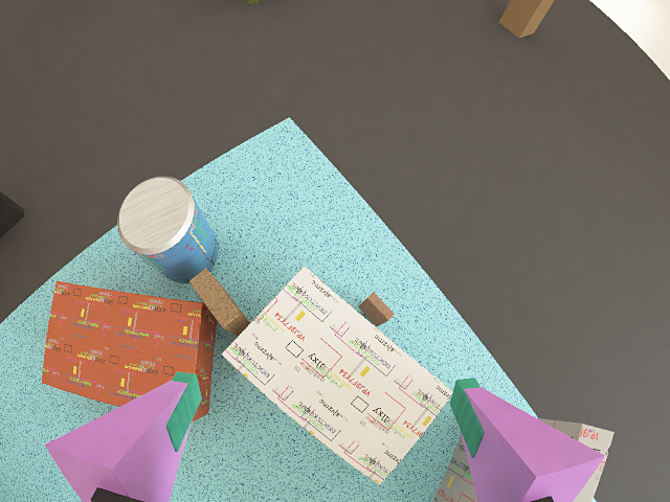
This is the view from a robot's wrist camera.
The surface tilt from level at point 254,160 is 0 degrees.
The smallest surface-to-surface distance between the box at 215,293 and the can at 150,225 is 0.9 inches.
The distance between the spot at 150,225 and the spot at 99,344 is 5.0 inches.
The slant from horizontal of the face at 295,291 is 0 degrees.
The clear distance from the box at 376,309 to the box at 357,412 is 0.7 inches.
